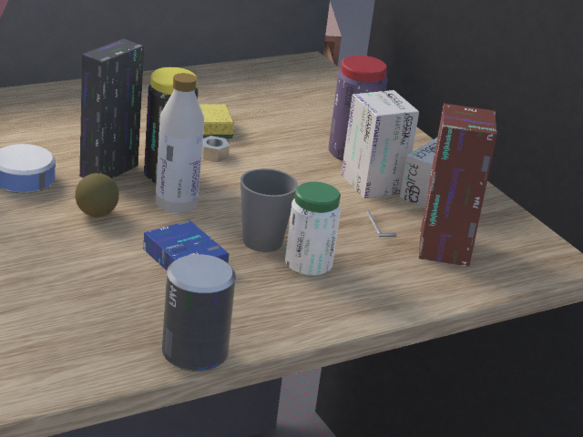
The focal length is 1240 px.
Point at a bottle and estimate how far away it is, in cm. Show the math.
Position in the image: (179, 147)
Edge pixels: (175, 212), (185, 73)
Size in pixels = sqrt((185 - 175)^2 + (212 - 73)^2) = 139 px
Real size: about 18.8 cm
Depth = focal length * real size / size in pixels = 1240 * 18.8 / 139 = 167.7 cm
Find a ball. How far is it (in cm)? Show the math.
Position in the image: (97, 195)
Edge pixels: (75, 194), (118, 194)
Size in pixels = 118 - 75 = 43 px
Real size: about 5.6 cm
Depth = focal length * real size / size in pixels = 1240 * 5.6 / 43 = 161.5 cm
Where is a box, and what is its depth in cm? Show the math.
Position in the image: (457, 184)
Edge pixels: (444, 262), (472, 107)
Size in pixels = sqrt((472 - 444)^2 + (262 - 107)^2) = 158 px
Real size: about 20.4 cm
Depth = focal length * real size / size in pixels = 1240 * 20.4 / 158 = 160.1 cm
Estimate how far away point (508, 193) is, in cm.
198.6
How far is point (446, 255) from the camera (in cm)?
160.9
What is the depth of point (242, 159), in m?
1.807
